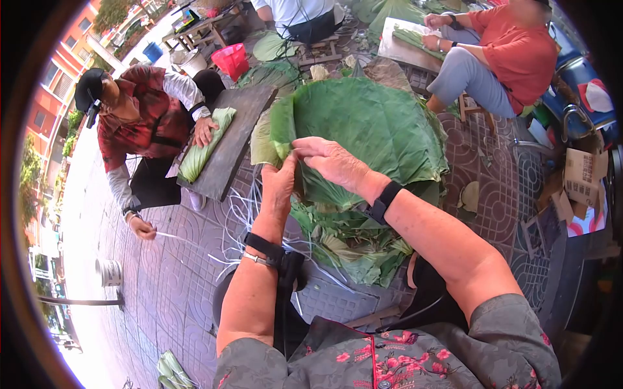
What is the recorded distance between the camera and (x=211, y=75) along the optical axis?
0.647 metres

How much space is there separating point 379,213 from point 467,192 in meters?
0.727

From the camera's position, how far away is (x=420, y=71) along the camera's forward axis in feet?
3.266

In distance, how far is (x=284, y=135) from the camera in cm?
38.9

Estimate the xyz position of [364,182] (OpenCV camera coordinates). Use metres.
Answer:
(0.064, -0.021, 0.293)

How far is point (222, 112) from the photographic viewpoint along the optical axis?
2.032 feet

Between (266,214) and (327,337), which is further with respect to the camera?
(327,337)

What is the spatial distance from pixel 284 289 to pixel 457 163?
94.8 centimetres

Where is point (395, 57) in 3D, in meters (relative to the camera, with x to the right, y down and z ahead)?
(0.316, -0.596, 0.661)

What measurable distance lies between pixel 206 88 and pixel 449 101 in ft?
3.313

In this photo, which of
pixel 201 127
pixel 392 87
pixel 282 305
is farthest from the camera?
pixel 201 127

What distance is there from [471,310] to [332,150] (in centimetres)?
31.6

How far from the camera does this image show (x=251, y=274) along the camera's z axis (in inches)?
10.68

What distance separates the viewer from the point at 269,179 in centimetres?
33.5

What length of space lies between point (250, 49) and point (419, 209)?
1.801 m

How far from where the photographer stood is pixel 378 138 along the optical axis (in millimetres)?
394

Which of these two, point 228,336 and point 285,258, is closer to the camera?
point 228,336

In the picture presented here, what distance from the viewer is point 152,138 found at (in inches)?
23.62

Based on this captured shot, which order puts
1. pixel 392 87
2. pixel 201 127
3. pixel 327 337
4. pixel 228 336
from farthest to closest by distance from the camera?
1. pixel 201 127
2. pixel 392 87
3. pixel 327 337
4. pixel 228 336

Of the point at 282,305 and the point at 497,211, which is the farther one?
the point at 497,211

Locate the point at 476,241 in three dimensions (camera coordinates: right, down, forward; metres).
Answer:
(0.206, 0.061, 0.202)

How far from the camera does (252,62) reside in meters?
1.196

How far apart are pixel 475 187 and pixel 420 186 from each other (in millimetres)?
593
